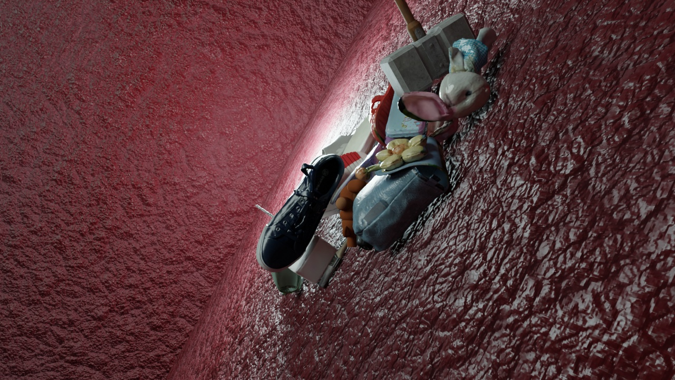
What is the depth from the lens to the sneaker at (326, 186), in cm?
117.7
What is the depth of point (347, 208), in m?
0.899
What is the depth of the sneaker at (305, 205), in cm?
102.3
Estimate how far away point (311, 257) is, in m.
1.048
